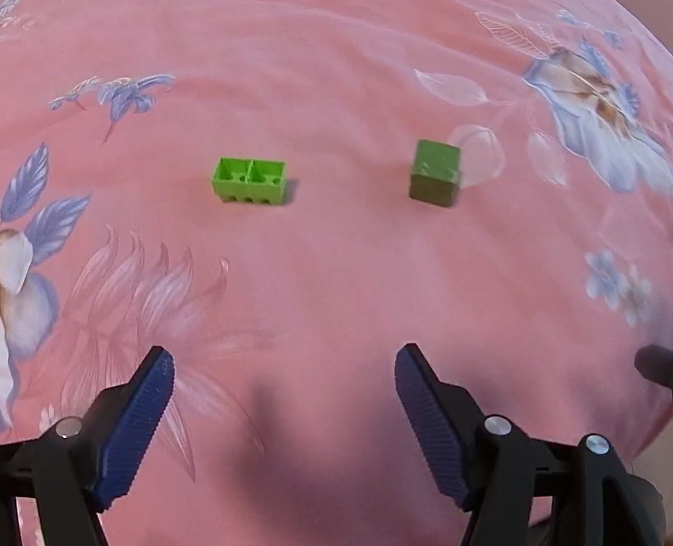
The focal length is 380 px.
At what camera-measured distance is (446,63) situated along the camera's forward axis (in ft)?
0.953

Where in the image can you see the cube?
(433,172)

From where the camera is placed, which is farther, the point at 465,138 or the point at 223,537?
the point at 465,138

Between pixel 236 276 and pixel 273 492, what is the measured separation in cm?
12.1

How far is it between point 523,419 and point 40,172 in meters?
0.383

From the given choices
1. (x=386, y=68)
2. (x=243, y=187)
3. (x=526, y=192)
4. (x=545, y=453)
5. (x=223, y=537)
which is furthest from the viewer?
(x=386, y=68)

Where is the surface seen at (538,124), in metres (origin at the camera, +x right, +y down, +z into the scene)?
(0.174, -0.121, 0.264)

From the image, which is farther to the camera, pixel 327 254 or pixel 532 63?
pixel 532 63

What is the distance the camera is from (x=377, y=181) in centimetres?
24.0

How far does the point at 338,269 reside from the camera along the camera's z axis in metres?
0.214

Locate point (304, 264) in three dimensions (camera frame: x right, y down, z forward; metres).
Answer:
(-0.018, -0.005, 0.213)

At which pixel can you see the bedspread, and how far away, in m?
(284, 35), 0.294 m

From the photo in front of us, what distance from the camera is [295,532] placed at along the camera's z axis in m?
0.156

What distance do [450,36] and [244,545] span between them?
0.437 metres

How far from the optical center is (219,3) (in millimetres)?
318

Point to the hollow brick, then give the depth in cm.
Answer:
[250, 180], 21.8 cm

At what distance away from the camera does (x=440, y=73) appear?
0.283m

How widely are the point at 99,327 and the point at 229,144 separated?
0.149 metres

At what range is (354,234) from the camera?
0.223 m

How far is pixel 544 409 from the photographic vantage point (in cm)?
18.7
